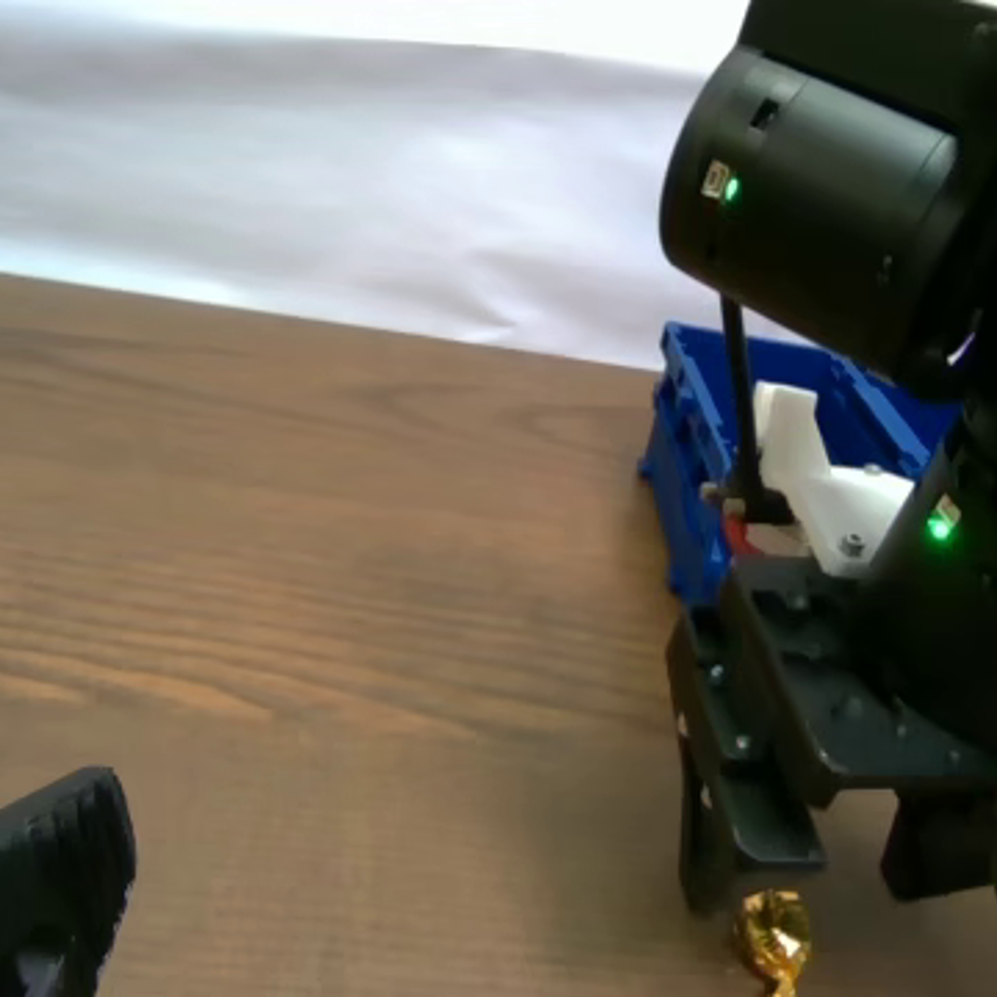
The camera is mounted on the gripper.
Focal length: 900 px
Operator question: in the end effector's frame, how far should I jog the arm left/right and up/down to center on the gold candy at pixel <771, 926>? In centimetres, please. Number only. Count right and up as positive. (5.9, -15.6)
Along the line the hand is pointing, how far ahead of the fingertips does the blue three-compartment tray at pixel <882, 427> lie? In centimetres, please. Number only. 32.8
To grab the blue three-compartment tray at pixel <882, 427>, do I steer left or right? right
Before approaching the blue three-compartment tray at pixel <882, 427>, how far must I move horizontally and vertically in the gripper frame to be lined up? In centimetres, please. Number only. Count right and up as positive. (13.6, -8.2)
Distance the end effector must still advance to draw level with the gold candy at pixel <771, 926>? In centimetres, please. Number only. 11.4
